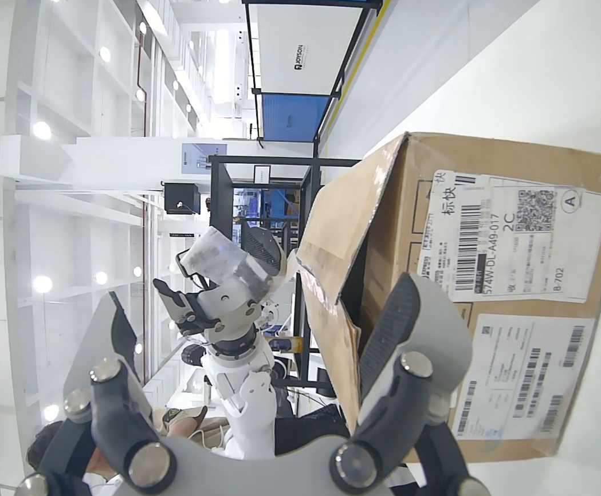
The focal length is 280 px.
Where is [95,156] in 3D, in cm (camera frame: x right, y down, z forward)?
(-281.9, -125.3, 348.9)

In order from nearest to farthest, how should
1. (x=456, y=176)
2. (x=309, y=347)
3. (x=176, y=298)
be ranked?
(x=456, y=176), (x=176, y=298), (x=309, y=347)

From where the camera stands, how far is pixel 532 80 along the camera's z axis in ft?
0.898

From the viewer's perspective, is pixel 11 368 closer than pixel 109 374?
No

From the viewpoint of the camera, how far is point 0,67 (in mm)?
2208

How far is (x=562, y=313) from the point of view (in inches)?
8.03

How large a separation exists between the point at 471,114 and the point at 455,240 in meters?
0.259

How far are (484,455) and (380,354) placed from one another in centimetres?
21.5

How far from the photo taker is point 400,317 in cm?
8.9

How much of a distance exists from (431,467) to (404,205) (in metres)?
0.144

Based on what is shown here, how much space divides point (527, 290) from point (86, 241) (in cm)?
517.8

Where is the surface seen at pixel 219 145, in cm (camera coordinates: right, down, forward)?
(-110.4, -134.1, 365.6)

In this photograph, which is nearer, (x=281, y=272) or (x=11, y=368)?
(x=281, y=272)

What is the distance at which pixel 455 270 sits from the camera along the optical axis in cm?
19.4

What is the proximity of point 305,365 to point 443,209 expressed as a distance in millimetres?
907

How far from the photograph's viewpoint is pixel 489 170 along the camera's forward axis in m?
0.186

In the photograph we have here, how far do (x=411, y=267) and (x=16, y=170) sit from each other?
3778 mm

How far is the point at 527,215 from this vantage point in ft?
0.631

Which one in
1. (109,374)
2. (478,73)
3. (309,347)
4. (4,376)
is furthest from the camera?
(4,376)

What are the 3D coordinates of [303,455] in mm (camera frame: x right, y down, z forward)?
(1, 47, 60)

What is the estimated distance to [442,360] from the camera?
79 millimetres

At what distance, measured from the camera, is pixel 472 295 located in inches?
7.76

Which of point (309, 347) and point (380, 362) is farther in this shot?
point (309, 347)
